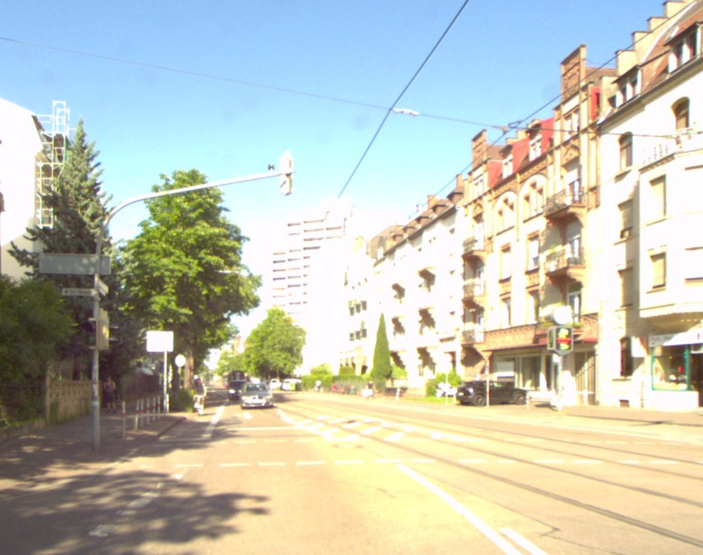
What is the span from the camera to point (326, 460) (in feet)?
38.2

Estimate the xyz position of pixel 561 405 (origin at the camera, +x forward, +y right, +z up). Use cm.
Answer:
(3029, 973, -629)

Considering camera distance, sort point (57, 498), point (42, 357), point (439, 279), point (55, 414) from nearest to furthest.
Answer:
point (57, 498) → point (42, 357) → point (55, 414) → point (439, 279)

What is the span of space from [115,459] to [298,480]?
461 cm

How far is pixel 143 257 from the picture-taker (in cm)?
3140

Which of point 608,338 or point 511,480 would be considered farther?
point 608,338

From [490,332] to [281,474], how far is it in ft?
126

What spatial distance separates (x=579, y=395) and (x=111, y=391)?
1037 inches

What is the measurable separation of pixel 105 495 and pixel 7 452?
16.5 ft

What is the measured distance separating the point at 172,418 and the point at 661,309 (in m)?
22.0

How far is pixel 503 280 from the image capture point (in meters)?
45.5

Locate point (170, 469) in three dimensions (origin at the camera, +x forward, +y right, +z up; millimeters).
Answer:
(10455, -3413, -3551)

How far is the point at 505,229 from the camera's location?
46.0 meters

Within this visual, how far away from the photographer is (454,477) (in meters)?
9.88

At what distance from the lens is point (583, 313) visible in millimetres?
36657

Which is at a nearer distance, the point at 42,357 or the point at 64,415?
the point at 42,357

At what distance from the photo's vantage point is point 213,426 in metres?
20.7

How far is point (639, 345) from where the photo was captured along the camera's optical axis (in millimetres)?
31316

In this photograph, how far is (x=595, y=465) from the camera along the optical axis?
11.8m

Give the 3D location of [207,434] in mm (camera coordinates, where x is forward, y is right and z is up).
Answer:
(17584, -4496, -4806)

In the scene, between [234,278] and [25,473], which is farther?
[234,278]

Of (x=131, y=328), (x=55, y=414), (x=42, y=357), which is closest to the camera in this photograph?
(x=42, y=357)

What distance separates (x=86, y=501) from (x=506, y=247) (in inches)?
1610
